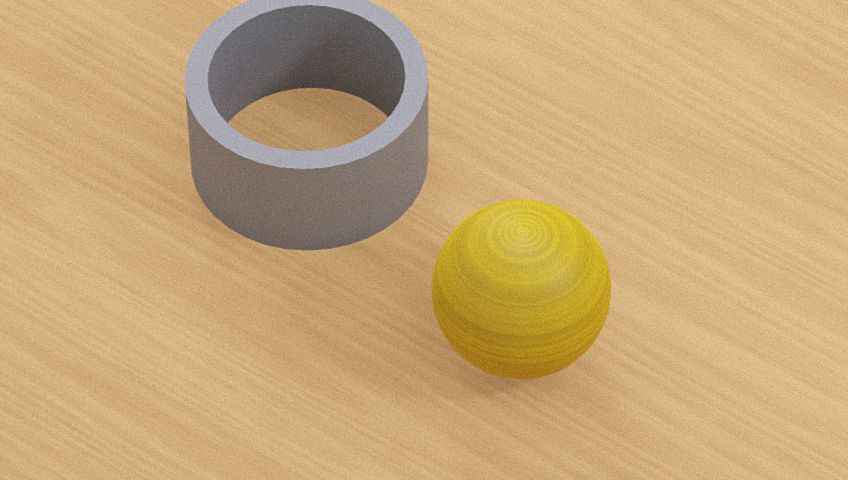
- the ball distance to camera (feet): 4
